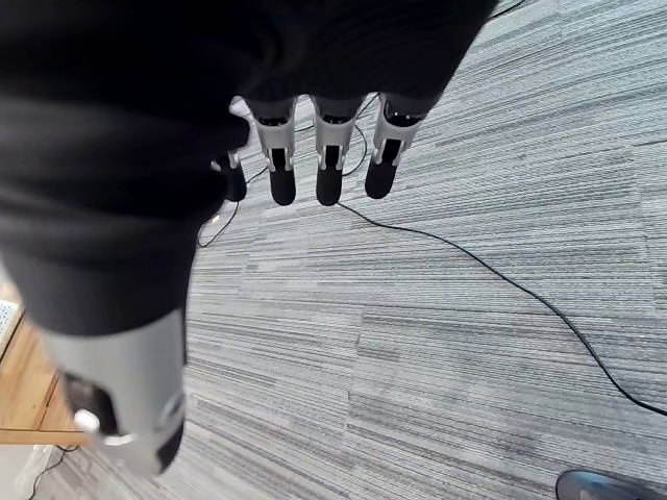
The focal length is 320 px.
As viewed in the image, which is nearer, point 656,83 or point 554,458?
point 554,458

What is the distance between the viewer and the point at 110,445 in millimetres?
75

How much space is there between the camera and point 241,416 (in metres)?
0.788

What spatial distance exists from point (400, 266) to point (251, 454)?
0.534 metres

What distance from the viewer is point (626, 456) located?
38.8 cm

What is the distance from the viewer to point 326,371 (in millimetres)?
687

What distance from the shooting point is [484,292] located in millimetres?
552

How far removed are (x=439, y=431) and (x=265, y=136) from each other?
0.524m

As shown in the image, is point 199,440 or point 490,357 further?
point 199,440

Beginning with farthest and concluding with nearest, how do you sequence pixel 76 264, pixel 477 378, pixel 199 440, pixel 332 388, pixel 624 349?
pixel 199 440 → pixel 332 388 → pixel 477 378 → pixel 624 349 → pixel 76 264

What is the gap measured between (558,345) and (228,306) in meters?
0.790

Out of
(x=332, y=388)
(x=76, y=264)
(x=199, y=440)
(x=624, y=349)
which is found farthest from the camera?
(x=199, y=440)

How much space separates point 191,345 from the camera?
1001 mm

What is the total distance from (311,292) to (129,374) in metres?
0.730

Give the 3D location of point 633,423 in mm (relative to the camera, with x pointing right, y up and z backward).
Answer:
(376, -189, -396)

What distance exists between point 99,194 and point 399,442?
0.602m

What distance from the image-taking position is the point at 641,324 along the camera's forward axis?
424 mm

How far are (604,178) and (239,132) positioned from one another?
64.6 cm

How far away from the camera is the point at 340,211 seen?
0.836 metres

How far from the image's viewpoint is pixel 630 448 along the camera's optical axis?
390mm

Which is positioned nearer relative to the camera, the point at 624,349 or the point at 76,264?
the point at 76,264

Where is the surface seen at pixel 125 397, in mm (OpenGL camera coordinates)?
(-42, -27, -68)

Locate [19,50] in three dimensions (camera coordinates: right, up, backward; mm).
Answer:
(-37, 26, -38)
